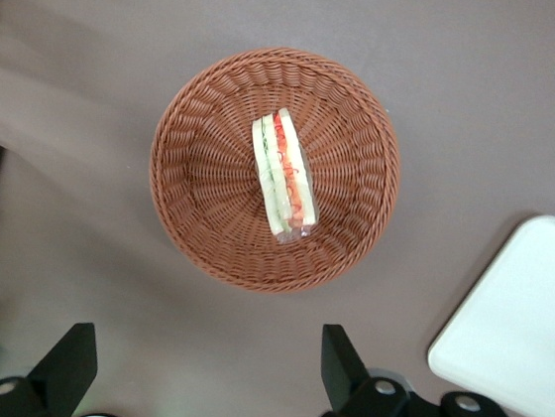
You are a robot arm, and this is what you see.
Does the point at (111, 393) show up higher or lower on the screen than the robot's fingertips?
Lower.

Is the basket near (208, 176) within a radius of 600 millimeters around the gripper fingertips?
Yes.

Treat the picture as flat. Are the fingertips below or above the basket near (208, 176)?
Below.

